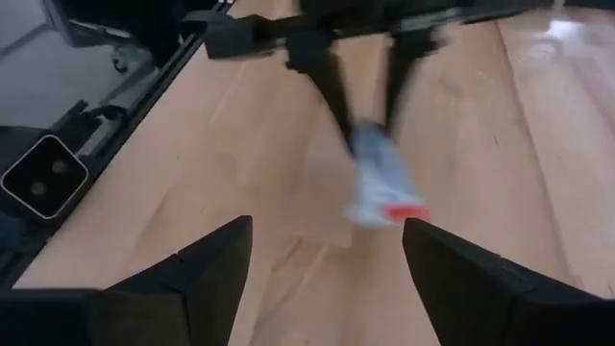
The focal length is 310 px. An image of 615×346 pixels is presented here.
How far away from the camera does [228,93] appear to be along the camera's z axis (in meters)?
0.296

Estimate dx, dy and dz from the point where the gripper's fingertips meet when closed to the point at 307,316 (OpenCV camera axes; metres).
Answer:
(-0.009, 0.062, 0.069)

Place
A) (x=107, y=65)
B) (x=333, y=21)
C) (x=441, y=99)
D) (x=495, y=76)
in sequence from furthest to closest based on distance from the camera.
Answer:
(x=107, y=65), (x=495, y=76), (x=441, y=99), (x=333, y=21)

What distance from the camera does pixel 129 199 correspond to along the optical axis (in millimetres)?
224

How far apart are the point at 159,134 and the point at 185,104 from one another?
4.1 centimetres

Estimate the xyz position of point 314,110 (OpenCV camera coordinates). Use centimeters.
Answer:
(0.9, -5.9, 28.4)

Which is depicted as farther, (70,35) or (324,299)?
(70,35)

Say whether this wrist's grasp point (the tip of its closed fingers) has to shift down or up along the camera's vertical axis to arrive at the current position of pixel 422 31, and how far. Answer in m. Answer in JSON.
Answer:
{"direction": "up", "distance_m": 0.099}

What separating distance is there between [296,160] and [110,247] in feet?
0.462

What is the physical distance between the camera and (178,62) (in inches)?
12.78

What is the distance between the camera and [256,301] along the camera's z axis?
7.21 inches

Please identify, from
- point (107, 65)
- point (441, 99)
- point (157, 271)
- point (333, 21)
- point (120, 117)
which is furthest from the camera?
point (107, 65)

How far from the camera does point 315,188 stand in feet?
0.761

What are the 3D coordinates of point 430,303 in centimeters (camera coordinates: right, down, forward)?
(3.6, 3.6, 8.9)

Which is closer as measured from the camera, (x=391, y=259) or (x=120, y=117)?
(x=391, y=259)

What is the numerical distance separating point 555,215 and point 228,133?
0.839ft

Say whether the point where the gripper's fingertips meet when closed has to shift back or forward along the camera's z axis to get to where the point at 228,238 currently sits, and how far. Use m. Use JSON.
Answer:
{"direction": "back", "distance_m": 0.024}

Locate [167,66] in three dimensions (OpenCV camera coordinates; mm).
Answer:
(-140, -111, 319)

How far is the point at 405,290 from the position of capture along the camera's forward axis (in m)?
0.188

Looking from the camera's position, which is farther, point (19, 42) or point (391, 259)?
point (19, 42)

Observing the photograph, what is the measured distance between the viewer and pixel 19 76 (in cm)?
144.1

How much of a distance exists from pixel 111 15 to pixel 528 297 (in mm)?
1487

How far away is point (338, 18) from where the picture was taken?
0.183 meters

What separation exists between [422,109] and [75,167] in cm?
28.1

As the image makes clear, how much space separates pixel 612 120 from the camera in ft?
0.924

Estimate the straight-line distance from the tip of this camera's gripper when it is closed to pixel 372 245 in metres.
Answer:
0.106

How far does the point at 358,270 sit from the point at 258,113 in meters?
0.161
